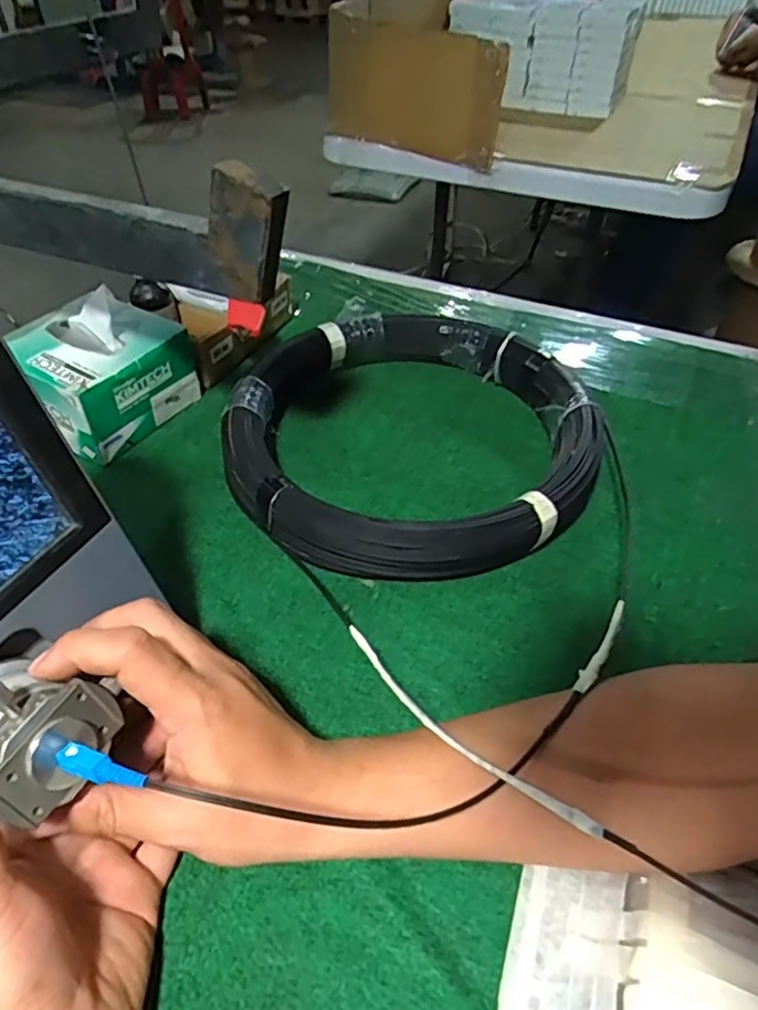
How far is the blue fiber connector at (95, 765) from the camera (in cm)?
24.5
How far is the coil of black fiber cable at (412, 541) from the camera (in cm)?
52.3
